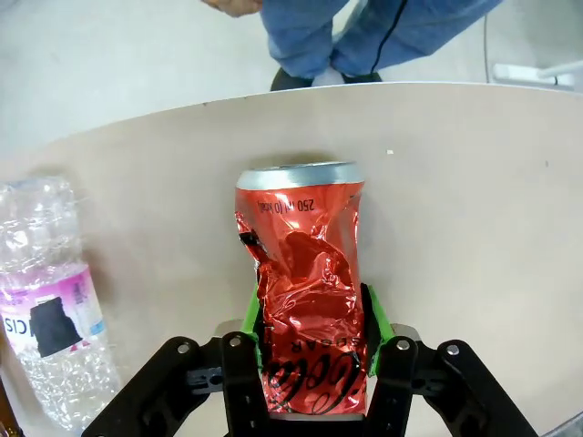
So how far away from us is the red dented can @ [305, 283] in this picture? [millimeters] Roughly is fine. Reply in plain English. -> It's about 116mm away.
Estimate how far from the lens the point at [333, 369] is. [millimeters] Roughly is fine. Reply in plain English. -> 116mm, roughly.
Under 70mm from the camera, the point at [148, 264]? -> No
